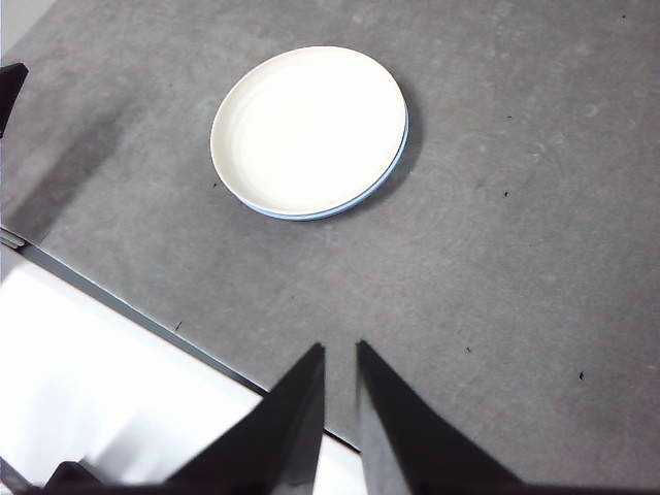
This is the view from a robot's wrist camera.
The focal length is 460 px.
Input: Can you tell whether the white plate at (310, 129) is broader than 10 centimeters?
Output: Yes
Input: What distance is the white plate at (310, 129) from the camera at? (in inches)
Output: 20
